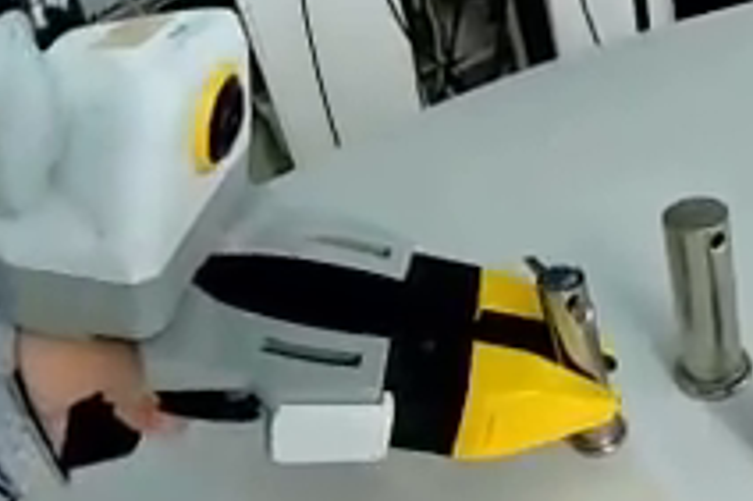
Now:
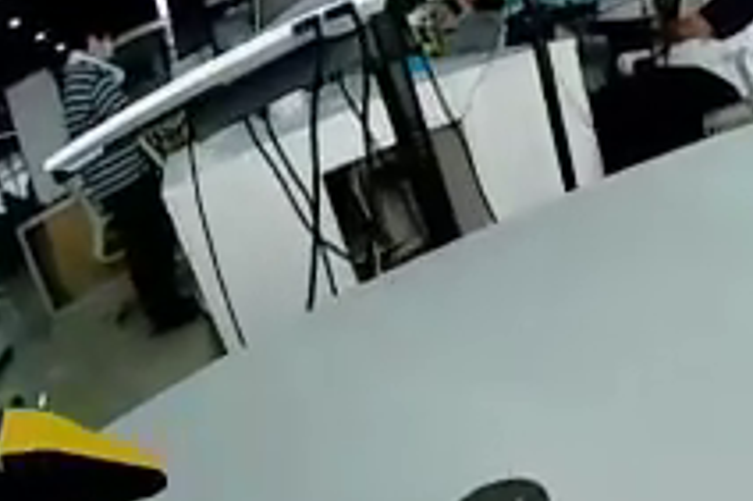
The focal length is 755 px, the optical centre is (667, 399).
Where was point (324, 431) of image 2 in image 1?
[479, 194]
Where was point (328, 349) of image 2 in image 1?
[468, 134]
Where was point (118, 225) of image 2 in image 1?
hidden
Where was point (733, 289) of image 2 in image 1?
out of view
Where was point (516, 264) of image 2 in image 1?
[632, 79]
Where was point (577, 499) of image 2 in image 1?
hidden
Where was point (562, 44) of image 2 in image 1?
out of view
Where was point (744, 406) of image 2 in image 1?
out of view
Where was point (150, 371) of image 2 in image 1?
hidden
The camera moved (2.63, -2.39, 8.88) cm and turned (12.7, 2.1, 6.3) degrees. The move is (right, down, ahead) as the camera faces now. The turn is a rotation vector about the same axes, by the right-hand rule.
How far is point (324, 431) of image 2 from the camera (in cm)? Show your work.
Match in image 1: (479, 194)
Lens distortion: too large to triangulate
Depth ≈ 29.8 cm
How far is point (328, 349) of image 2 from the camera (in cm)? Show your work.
Match in image 1: (468, 134)
Lens distortion: too large to triangulate
Depth ≈ 36.9 cm
